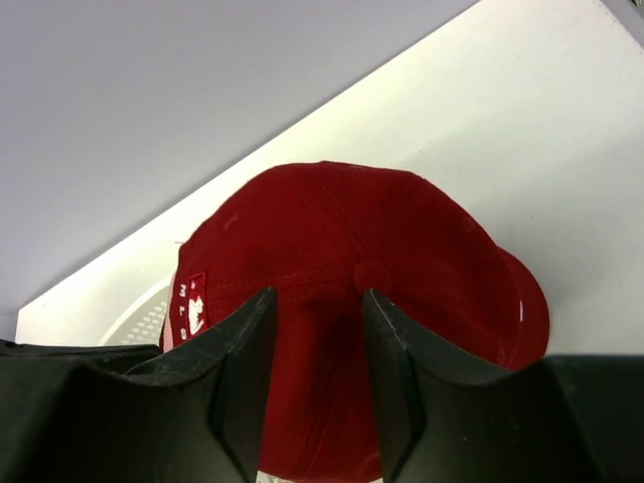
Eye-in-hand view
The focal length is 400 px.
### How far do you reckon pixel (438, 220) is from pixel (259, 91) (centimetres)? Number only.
38.0

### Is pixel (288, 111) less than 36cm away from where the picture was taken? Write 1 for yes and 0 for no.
0

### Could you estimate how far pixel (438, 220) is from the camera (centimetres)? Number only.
17.8

